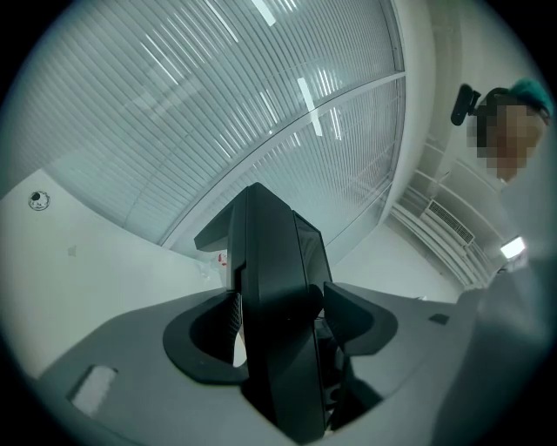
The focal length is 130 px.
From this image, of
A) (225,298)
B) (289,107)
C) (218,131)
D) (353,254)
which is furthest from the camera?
(353,254)

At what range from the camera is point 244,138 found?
0.37m

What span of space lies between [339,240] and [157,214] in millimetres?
1536

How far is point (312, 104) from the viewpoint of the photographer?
380mm

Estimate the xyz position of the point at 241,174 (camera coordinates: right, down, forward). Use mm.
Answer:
(-124, -155, 405)

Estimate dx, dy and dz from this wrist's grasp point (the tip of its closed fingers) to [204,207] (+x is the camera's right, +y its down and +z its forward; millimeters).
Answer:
(-261, -103, 299)

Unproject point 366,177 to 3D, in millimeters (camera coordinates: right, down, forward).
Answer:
(683, -354, 891)

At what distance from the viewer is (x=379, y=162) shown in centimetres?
87.3

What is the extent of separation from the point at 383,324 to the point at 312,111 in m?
0.56

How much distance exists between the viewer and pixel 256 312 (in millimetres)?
78

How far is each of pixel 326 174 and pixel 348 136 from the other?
0.23 m

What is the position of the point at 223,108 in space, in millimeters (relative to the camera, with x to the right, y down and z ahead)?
(-157, -317, 281)

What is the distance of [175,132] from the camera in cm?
25.7

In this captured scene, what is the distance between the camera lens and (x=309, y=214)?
2.614ft

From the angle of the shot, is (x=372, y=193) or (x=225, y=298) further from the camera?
(x=372, y=193)

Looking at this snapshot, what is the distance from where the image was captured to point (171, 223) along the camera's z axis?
0.40 m

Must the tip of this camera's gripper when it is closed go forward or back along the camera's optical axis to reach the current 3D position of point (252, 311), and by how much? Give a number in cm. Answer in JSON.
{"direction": "back", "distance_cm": 3.1}

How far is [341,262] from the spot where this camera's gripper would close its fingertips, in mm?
2270

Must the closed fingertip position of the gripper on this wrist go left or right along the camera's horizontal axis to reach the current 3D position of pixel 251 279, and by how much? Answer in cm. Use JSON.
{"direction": "left", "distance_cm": 2.8}

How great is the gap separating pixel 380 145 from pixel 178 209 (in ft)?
4.13

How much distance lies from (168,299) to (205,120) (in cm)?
53.0

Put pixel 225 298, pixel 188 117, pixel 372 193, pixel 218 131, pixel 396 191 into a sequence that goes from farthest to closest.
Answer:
pixel 396 191
pixel 372 193
pixel 218 131
pixel 188 117
pixel 225 298

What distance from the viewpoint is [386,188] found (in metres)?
1.22

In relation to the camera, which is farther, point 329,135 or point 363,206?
point 363,206

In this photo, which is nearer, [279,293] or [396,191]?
[279,293]

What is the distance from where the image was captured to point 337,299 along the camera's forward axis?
0.08 meters

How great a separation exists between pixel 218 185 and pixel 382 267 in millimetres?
2479
